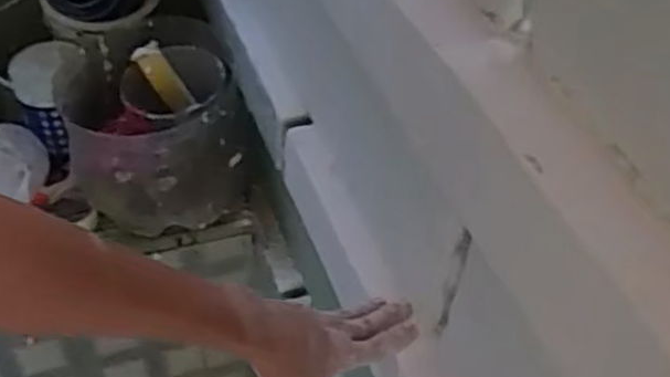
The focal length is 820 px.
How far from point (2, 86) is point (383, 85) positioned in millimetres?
724

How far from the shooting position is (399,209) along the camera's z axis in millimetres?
734

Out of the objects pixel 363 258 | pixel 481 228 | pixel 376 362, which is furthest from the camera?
pixel 363 258

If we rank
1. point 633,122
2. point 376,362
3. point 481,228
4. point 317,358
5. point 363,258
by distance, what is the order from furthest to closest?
1. point 363,258
2. point 376,362
3. point 317,358
4. point 481,228
5. point 633,122

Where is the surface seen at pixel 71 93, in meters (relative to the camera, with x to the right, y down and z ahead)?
(-0.363, -0.130, 1.111)

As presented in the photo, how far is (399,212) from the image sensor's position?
73.5 cm

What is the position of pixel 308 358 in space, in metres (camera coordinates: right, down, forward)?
(-0.019, 0.124, 0.584)

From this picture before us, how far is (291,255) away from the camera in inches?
43.28

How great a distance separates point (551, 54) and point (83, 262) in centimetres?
28.3

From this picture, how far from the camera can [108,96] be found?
1.107 metres

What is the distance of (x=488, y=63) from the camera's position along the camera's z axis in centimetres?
49.2

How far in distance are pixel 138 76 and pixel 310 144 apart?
0.346 m

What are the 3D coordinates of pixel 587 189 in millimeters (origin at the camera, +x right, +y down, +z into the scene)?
(123, 1, 411)

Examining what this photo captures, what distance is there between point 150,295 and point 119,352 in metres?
0.809

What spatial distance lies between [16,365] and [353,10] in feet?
2.730

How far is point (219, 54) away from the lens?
1.118m

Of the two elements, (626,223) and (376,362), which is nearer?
(626,223)

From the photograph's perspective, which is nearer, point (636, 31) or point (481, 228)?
point (636, 31)

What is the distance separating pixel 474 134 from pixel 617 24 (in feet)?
0.308

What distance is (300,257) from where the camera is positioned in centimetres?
108.4

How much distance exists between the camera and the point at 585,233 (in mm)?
400

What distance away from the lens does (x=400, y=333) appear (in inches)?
27.03

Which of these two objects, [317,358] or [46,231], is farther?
[317,358]
